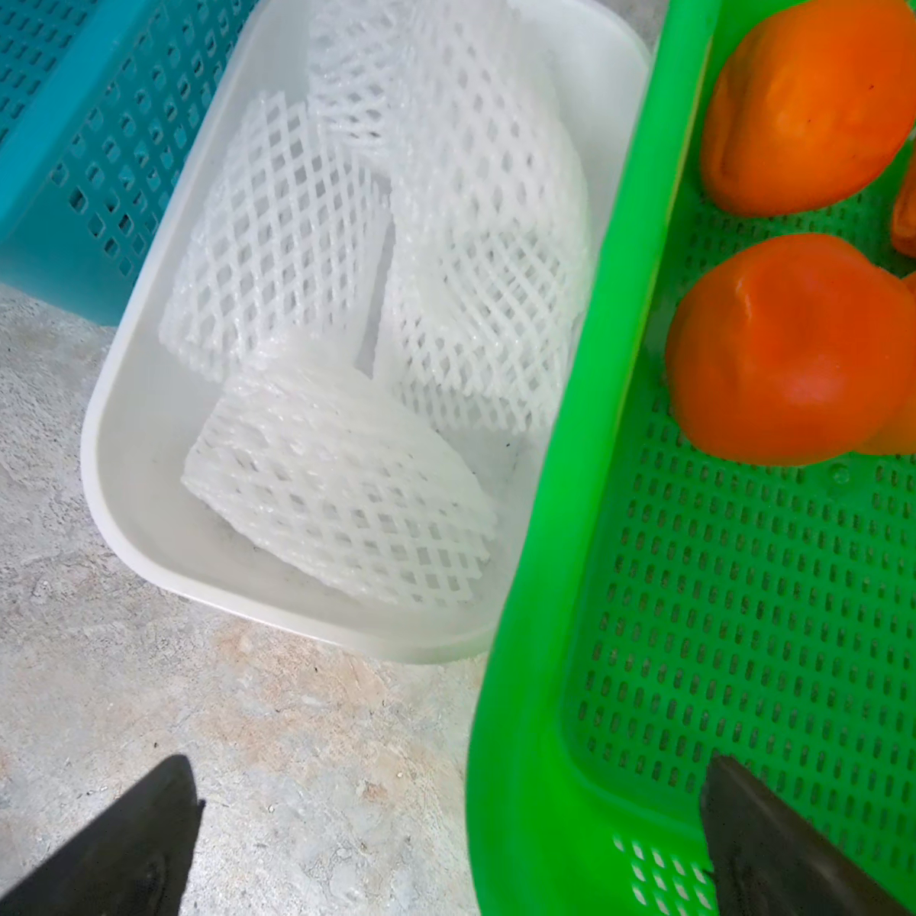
**Question:** Moving the green basket seen at (801,635) horizontally to reach the white tub seen at (111,444): right or left?
**Answer:** left

**Question:** Picture-wise, is the white tub seen at (111,444) up or down from the green basket seen at (801,635)?
**Answer:** up

